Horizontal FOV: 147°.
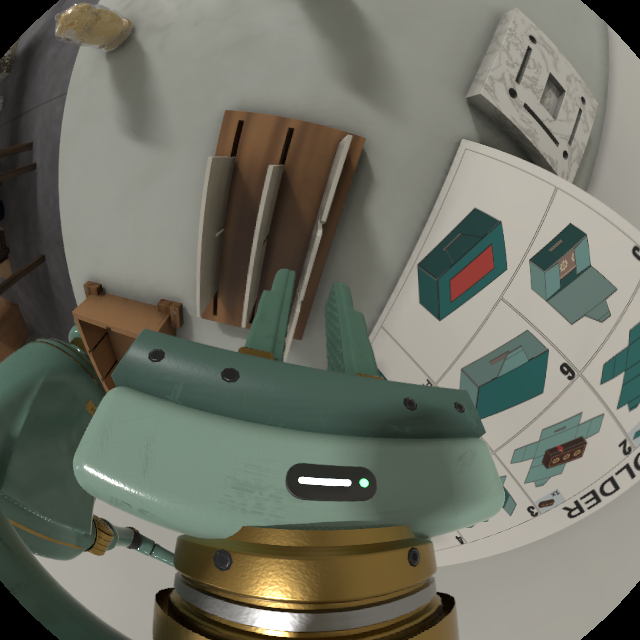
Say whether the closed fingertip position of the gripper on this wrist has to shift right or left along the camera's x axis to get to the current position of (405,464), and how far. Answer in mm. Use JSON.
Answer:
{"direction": "right", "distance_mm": 26}

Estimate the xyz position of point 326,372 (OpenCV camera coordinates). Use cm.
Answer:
(0.2, 1.5, 6.8)

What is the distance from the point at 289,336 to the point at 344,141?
0.151 meters

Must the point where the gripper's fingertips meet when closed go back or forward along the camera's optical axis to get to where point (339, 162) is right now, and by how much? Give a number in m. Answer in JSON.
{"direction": "back", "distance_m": 0.025}

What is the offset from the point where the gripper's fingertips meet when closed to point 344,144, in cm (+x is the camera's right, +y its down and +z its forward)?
(2.0, -8.4, -3.1)

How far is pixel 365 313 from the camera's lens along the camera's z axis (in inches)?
10.63

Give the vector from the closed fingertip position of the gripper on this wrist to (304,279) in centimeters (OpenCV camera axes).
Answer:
(-0.5, -1.0, 2.1)

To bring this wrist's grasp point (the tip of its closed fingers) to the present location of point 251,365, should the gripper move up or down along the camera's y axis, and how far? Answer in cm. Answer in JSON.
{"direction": "down", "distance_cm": 3.0}

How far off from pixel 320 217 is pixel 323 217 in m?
0.014

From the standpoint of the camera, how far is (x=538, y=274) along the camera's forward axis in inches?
5.05

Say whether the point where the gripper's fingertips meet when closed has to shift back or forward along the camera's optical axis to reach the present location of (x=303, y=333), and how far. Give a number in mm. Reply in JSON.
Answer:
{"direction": "forward", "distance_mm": 109}

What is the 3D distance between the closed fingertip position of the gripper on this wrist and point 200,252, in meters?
0.084

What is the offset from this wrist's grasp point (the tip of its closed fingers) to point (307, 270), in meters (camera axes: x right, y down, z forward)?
(-0.003, -0.015, 0.017)

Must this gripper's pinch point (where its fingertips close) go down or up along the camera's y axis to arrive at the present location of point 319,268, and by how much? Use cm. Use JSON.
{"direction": "up", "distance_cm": 2.7}

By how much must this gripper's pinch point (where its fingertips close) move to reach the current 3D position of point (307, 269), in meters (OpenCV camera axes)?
(-0.003, -0.016, 0.017)

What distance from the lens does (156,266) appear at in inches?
9.05

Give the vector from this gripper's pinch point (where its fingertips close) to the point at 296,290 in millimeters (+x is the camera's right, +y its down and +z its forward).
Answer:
(-16, -9, 79)

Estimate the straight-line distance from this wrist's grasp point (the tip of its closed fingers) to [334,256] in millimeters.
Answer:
92

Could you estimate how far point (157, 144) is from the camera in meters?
0.155
